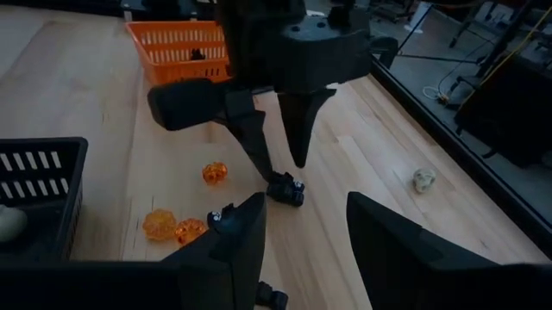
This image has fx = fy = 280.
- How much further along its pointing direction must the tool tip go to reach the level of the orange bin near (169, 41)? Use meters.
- Looks like 0.310 meters.
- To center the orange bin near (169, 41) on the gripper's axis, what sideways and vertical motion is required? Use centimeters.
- You'd move 15.9 centimeters left and 6.8 centimeters up.
